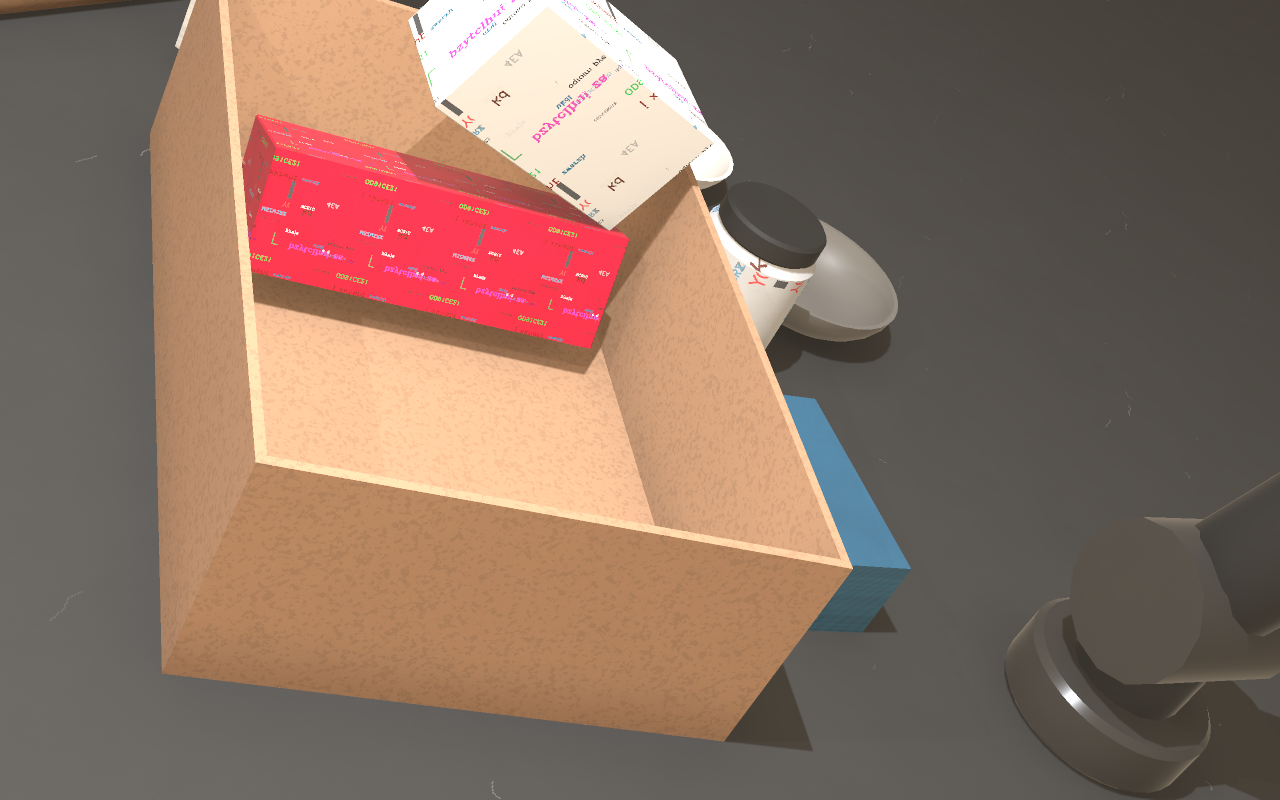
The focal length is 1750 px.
What's the distance to the box at (424, 234) from the camera position in centimeters? Answer in a sentence.
The z-distance from the camera to the box at (424, 234) is 89.3 centimetres.

Range to point (456, 334) in centimeters? Answer in a sentence.
In this image, the depth of point (456, 334) is roughly 94.6 centimetres.

How far is point (688, 601) from where the picture was taken in centimeters? Answer in a sentence.
Looking through the camera, point (688, 601) is about 73.3 centimetres away.

In this picture, how far from the camera is point (22, 684) in centimeters? Answer in a sentence.
The depth of point (22, 684) is 66.0 centimetres.

